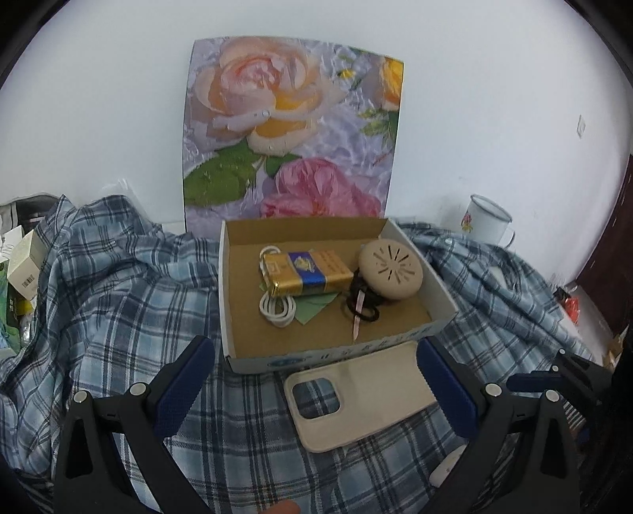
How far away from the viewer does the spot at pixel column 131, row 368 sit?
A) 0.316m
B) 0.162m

B

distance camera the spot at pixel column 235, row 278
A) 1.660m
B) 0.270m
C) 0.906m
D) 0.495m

B

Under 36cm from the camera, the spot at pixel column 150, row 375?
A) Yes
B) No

A

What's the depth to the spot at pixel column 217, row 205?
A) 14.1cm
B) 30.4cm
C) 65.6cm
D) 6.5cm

B

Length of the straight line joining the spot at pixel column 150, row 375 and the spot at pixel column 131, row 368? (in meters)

0.020m

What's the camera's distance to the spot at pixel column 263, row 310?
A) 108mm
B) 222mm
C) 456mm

B

